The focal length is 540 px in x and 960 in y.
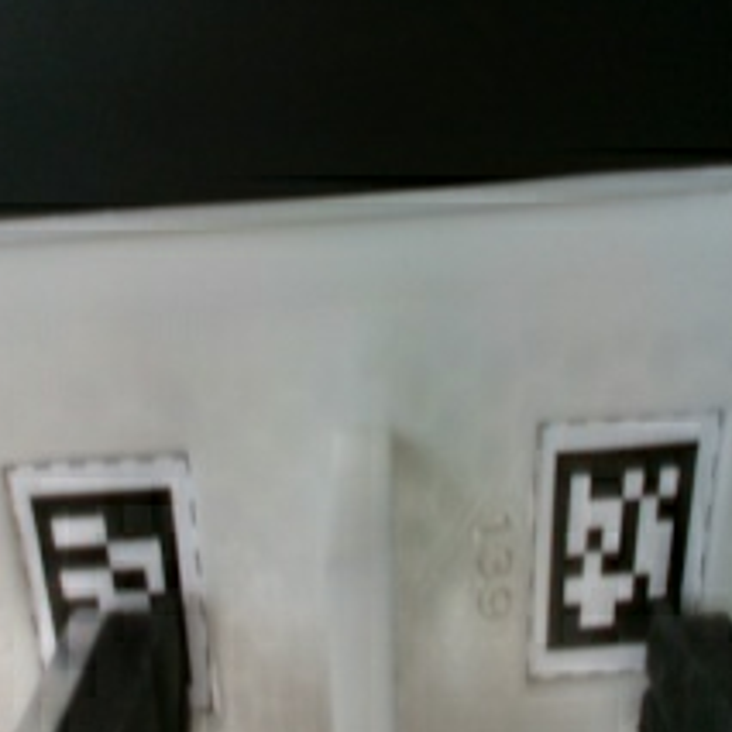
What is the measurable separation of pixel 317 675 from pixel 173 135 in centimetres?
5.0

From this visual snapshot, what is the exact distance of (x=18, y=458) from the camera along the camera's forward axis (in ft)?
0.248

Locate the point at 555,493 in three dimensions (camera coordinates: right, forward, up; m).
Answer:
(0.027, 0.077, -0.010)

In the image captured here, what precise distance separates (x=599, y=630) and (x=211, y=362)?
2.40 inches

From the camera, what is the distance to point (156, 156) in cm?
7.9

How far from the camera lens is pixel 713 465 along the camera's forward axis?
3.00 inches

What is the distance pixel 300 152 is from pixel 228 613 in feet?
0.131

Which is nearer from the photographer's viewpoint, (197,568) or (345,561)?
(345,561)

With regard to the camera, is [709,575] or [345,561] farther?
[709,575]

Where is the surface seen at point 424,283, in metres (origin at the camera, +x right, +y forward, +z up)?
(0.008, 0.070, 0.006)

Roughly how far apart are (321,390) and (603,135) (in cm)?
4.6

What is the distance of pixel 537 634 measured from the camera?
0.082 m

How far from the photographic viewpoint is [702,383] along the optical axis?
7.4cm

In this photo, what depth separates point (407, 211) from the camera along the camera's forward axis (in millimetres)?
69

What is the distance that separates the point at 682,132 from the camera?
78 mm

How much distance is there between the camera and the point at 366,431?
7.4 centimetres

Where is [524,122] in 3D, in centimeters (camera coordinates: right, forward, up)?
(2.3, 7.8, 2.0)

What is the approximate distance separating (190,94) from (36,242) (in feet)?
0.074

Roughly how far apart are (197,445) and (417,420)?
3.1cm

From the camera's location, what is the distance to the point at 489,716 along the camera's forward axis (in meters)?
0.085
